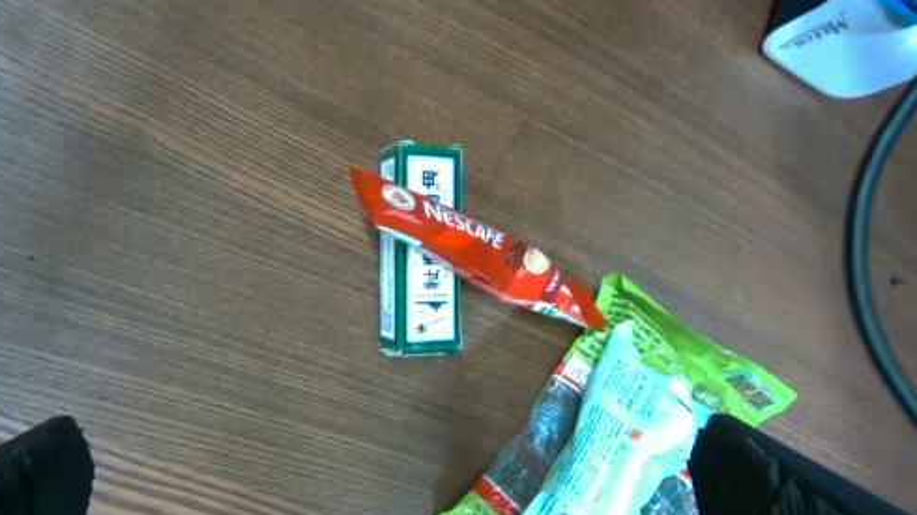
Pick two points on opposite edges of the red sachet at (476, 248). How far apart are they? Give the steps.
True span ~ 2.6 cm
Edges: (461, 276), (488, 228)
Span in the image = sqrt((488 - 461)**2 + (276 - 228)**2) = 55 px
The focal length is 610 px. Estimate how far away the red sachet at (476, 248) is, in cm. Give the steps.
Distance from the camera = focal length * true span / span in the image = 610 * 2.6 / 55 = 28.8 cm
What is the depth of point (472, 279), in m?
0.285
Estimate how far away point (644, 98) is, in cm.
35.4
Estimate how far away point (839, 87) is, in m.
0.387
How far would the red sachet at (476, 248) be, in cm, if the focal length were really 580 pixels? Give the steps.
Distance from the camera = focal length * true span / span in the image = 580 * 2.6 / 55 = 27.4 cm
